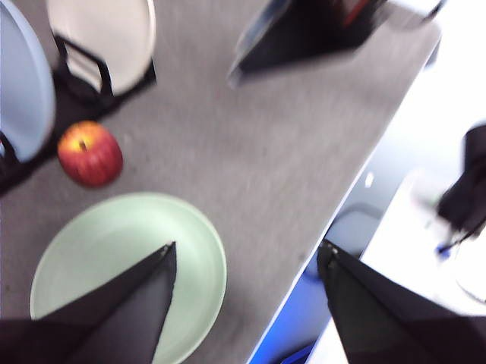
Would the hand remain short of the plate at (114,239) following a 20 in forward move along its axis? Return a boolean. False
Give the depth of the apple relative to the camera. 16.0 in.
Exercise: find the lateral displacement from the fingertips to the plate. Left: 6.3 in.
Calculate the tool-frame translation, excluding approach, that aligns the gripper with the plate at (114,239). Left: 6.3 in; down: 5.4 in.
